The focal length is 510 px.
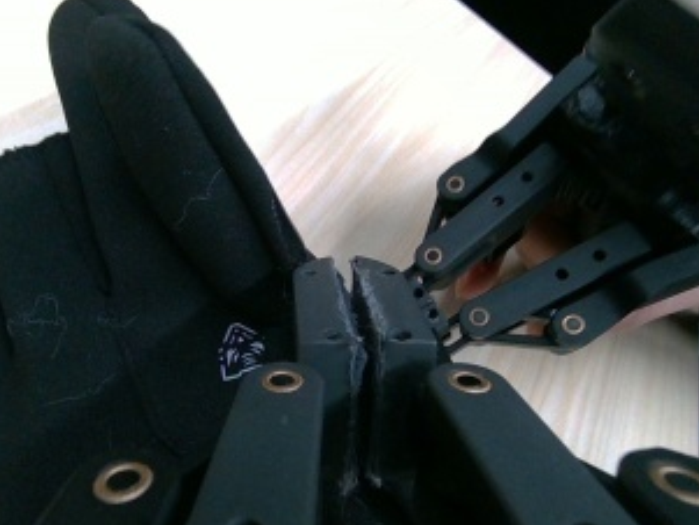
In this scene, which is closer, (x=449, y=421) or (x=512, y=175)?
(x=449, y=421)

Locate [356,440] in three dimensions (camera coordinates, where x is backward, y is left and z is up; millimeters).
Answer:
(-84, -1, -30)

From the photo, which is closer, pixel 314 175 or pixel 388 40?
pixel 314 175

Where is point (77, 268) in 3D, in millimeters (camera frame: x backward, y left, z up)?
(-125, 71, -1)

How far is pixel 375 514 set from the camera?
84mm

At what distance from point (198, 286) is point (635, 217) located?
118 mm

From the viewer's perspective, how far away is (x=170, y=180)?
0.401 feet

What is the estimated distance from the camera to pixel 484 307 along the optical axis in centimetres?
13.7

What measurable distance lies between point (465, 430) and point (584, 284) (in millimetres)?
85

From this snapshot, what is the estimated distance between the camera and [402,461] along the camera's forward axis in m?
0.083

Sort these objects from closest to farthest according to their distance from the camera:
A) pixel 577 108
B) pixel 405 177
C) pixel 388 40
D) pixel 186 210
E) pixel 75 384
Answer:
pixel 75 384 → pixel 186 210 → pixel 577 108 → pixel 405 177 → pixel 388 40

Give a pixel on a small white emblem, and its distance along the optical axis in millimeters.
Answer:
[240, 349], 135 millimeters

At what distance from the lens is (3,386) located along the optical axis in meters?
0.093

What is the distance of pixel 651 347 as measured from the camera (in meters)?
0.263

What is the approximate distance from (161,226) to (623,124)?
129 millimetres

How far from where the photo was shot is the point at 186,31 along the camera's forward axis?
22.2cm

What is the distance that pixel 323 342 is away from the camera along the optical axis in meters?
0.079
